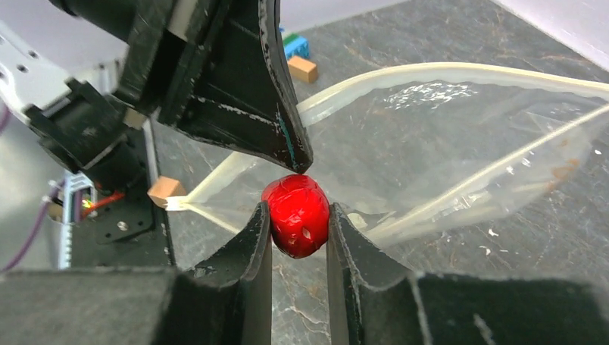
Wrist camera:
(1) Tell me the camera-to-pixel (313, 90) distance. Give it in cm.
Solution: 54.0cm
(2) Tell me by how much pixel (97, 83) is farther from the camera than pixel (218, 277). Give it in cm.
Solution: 52.6cm
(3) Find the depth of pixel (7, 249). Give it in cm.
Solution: 40.8cm
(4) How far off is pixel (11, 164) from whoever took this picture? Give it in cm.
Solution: 49.6cm
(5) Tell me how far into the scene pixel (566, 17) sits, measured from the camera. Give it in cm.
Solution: 56.8cm
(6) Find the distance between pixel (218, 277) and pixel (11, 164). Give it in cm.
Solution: 60.5cm
